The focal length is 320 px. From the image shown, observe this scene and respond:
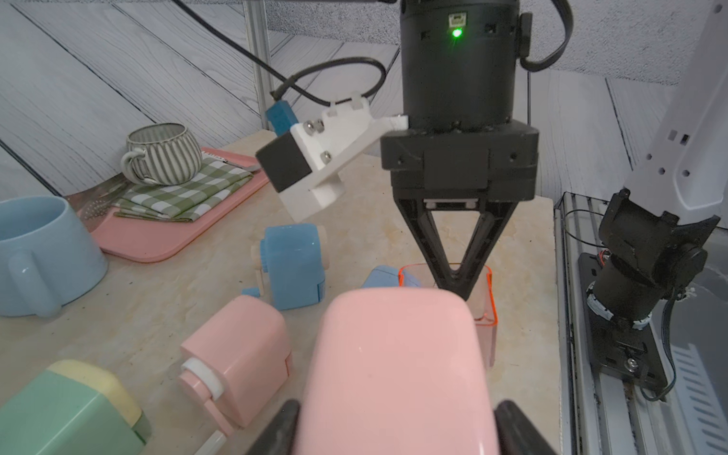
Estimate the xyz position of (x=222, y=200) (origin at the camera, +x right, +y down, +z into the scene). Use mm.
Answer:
(-221, -39, 531)

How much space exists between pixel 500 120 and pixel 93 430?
0.951 feet

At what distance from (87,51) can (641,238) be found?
29.54 inches

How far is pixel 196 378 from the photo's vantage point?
23.2 centimetres

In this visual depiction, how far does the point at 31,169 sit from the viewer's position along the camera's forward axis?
47.3 centimetres

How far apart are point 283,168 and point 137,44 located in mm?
553

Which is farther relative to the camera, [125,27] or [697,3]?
[125,27]

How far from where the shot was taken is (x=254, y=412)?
10.69 inches

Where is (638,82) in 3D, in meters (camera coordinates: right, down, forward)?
(0.451, -0.224, 0.491)

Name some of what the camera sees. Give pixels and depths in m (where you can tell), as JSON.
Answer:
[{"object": "tray", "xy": [486, 305]}, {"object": "pink pencil sharpener", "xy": [397, 370], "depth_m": 0.083}]

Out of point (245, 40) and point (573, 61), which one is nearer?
point (573, 61)

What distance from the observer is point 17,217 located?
14.72 inches

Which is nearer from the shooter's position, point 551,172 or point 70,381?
point 70,381

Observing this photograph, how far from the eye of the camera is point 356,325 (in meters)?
0.092

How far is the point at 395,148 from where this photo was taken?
13.3 centimetres

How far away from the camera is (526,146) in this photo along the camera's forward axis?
121 millimetres

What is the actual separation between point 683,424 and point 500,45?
1.199 ft

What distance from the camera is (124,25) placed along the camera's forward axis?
0.537m
